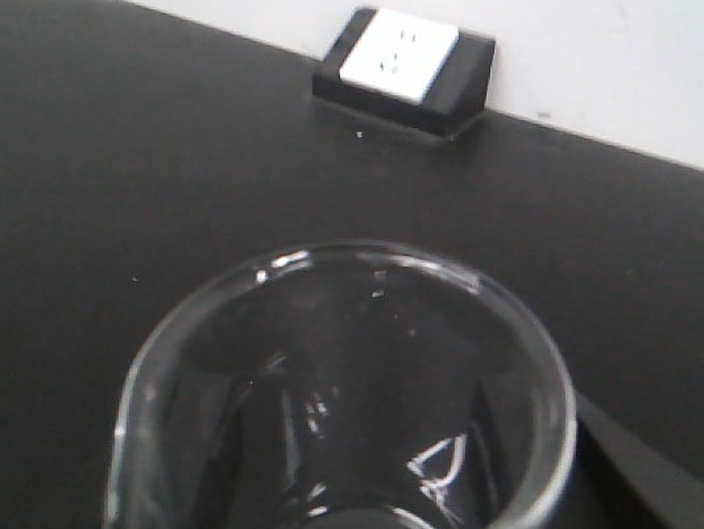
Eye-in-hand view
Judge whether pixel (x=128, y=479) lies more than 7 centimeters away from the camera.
yep
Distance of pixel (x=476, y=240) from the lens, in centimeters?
The depth is 46.1 centimeters.
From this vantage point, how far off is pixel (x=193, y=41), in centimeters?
About 73.4 centimeters from the camera.
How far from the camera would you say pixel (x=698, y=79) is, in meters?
It's roughly 0.528 meters from the lens.
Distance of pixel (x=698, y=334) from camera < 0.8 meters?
yep
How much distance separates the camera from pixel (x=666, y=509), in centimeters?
That's 7.8 centimeters.
